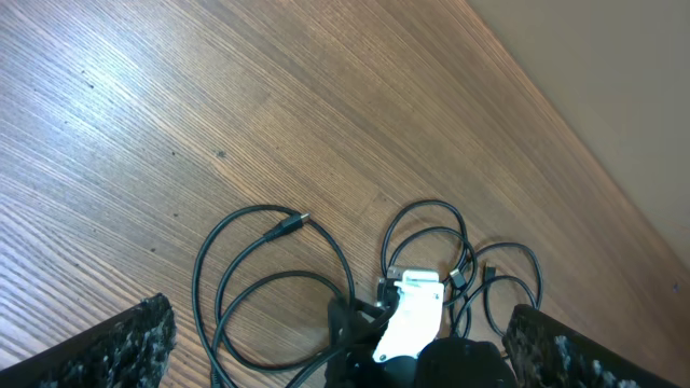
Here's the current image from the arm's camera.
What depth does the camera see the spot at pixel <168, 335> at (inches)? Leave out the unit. 4
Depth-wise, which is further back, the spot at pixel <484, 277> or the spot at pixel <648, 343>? spot at pixel <648, 343>
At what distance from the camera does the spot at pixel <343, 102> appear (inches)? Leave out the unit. 16
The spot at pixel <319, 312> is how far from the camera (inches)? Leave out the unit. 15
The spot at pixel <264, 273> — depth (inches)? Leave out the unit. 14
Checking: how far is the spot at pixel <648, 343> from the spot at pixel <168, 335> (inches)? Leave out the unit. 32
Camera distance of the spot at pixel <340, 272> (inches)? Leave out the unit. 16
